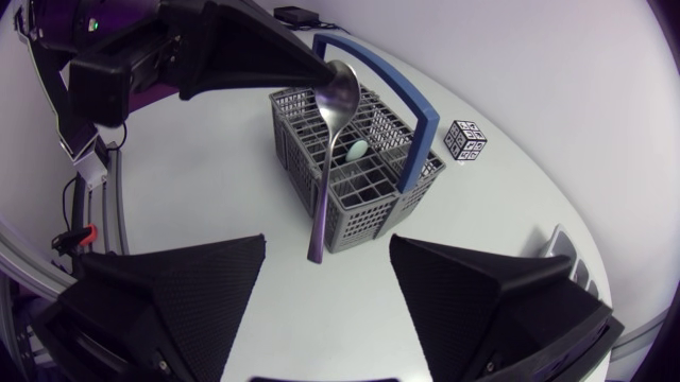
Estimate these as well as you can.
Operator: Depth to the grey basket at pixel (361, 181), please.
A: 88.1 cm
B: 46.9 cm
C: 25.0 cm
D: 13.3 cm
Robot: C
Operator: Less than 20 cm from the camera: is that where the small patterned cube at pixel (465, 138) is?
A: No
B: Yes
Robot: A
Operator: Okay, point (255, 28) versus point (428, 125): which one's closer to the camera?
A: point (255, 28)
B: point (428, 125)
Robot: A
Operator: What's the camera depth reading for point (294, 50)?
A: 6.3 cm
B: 10.7 cm
Robot: B
Operator: Find the distance between point (273, 205) and the grey basket at pixel (361, 181).
A: 4.5 cm
B: 15.9 cm
C: 6.8 cm
D: 10.4 cm
Robot: B
